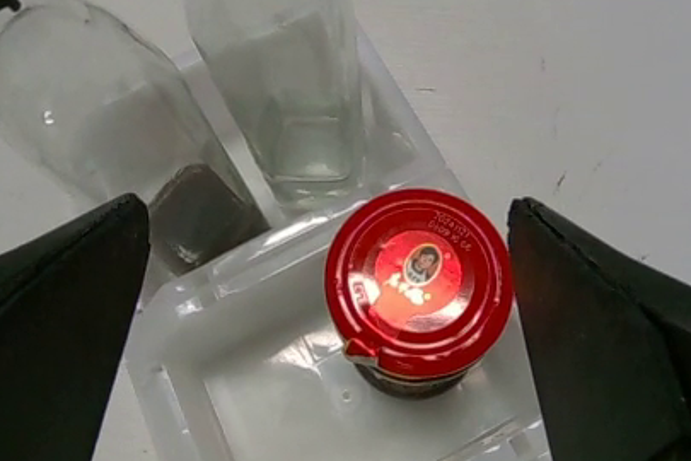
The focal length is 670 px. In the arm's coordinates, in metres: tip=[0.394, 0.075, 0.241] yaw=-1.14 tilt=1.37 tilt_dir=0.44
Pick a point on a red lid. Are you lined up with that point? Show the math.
Red lid: at (417, 272)
Spot straight below the gripper: (355, 307)
Offset right in the picture ≈ 0.022 m
Offset up in the picture ≈ 0.012 m
Picture right, in the arm's axes = (cos(yaw), sin(yaw)) = (cos(-1.14), sin(-1.14)) = (0.418, -0.909)
Picture up, in the arm's axes = (-sin(yaw), cos(yaw)) = (0.909, 0.418)
Move = offset right × picture right + offset up × picture up = 0.022 × (0.418, -0.909) + 0.012 × (0.909, 0.418) = (0.020, -0.015) m
Goal = tip + move = (0.394, 0.075) + (0.020, -0.015) = (0.414, 0.060) m
Length of the move = √(0.020² + (-0.015)²) = 0.025 m
Lined up (within 0.02 m)? 0.025 ≥ 0.02, so no
